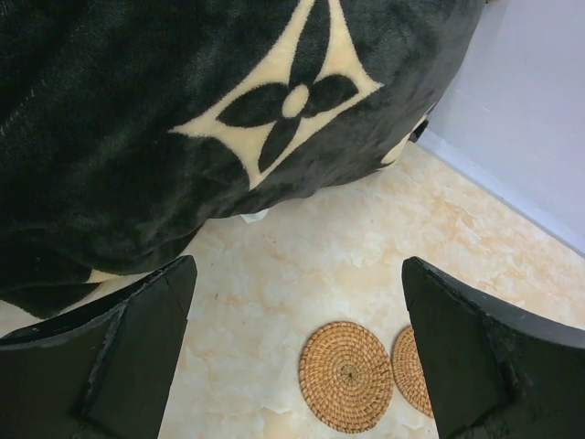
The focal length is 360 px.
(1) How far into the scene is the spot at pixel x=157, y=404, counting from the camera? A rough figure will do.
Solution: Roughly 111 mm.
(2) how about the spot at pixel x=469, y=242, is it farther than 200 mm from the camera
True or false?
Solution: True.
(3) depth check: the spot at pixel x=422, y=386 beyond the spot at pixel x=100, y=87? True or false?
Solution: True.
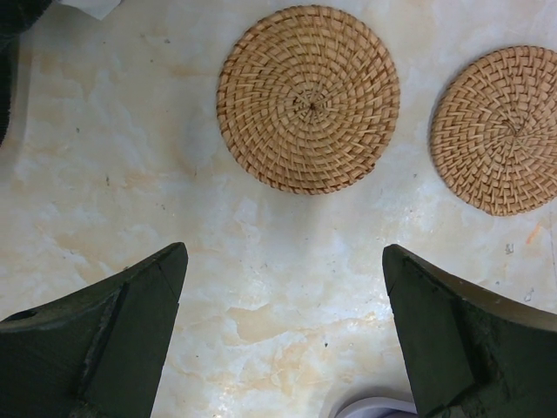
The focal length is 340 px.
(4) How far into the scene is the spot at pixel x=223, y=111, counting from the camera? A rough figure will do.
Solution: Roughly 199 mm.
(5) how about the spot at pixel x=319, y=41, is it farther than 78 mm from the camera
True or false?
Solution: True.
